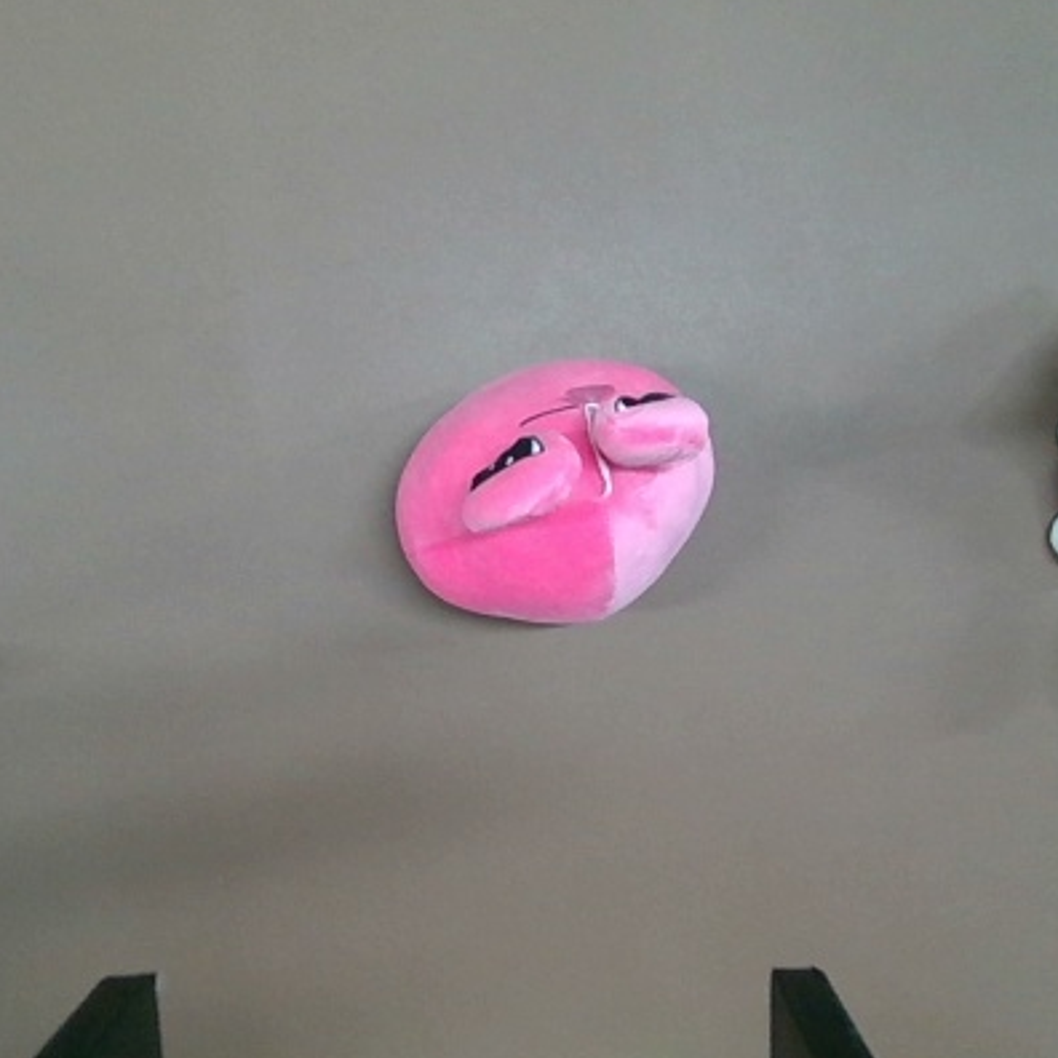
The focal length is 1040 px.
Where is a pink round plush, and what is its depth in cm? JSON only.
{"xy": [549, 498], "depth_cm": 50.8}
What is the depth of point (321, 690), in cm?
69.3
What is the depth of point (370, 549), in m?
0.682
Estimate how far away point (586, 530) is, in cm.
54.8
